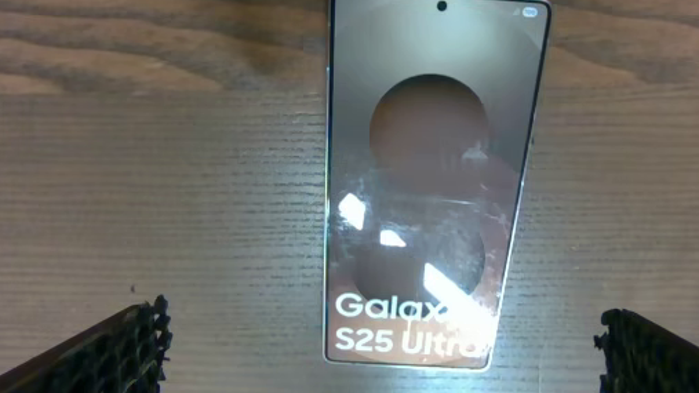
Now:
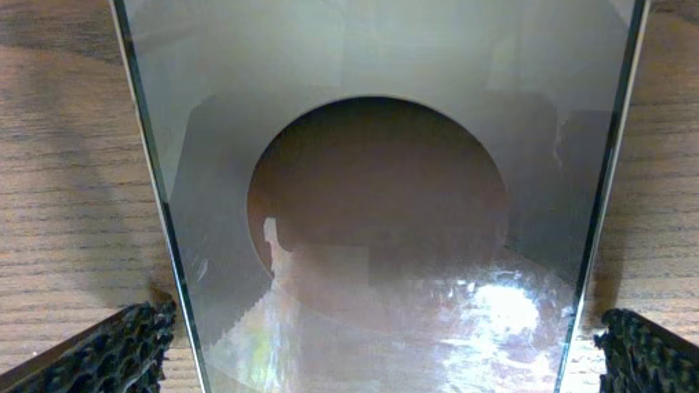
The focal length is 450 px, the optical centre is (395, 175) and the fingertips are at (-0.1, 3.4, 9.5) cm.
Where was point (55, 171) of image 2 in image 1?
[268, 106]
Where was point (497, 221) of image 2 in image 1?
[484, 136]
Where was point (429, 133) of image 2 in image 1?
[456, 91]
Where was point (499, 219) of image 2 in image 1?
[485, 136]
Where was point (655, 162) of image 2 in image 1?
[557, 117]
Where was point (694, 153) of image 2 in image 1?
[575, 114]
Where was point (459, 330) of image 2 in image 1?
[463, 195]
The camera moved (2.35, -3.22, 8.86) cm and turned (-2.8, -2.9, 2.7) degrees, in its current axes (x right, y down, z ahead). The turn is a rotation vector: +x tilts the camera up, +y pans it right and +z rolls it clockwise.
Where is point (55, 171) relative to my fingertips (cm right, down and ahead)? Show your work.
In image 1: (268, 106)
Lens distortion: small
Corrected for the turn = (268, 106) rotated by (2.8, 2.9, -2.7) degrees = (288, 90)
Parallax in x = 288 − 55 = 233 px
Pixels from centre = 288 − 395 = -107 px
Depth = (focal length × move right − pixels from centre × move ahead) / parallax = (450 × 2.35 − (-107) × 8.86) / 233 = (1057.5 − (-948.02)) / 233 = 2005.52 / 233 = 8.6 cm
Right of the camera = (x − centre x) × depth / focal length = (55 − 395) × 8.6 / 450 = -6.5 cm
Down from the camera = (y − centre y) × depth / focal length = (171 − 175) × 8.6 / 450 = -0.1 cm
Offset = (right, down, depth) − fingertips = (-6.5, -0.1, 8.6) − (-0.1, 3.4, 9.5) = (-6.4, -3.5, -0.9) cm
Between the fingers? no
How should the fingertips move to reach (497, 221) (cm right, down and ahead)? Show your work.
In image 1: (484, 136)
Lens distortion: small
Corrected for the turn = (484, 136) rotated by (2.8, 2.9, -2.7) degrees = (506, 108)
Parallax in y = 108 − 221 = -113 px
Pixels from centre = 108 − 175 = -67 px
Depth = (focal length × move down − pixels from centre × move ahead) / parallax = (450 × (-3.22) − (-67) × 8.86) / (-113) = (-1449 − (-593.62)) / (-113) = -855.38 / (-113) = 7.6 cm
Right of the camera = (x − centre x) × depth / focal length = (497 − 395) × 7.6 / 450 = 1.7 cm
Down from the camera = (y − centre y) × depth / focal length = (221 − 175) × 7.6 / 450 = 0.8 cm
Offset = (right, down, depth) − fingertips = (1.7, 0.8, 7.6) − (-0.1, 3.4, 9.5) = (1.8, -2.6, -1.9) cm
Between the fingers? no
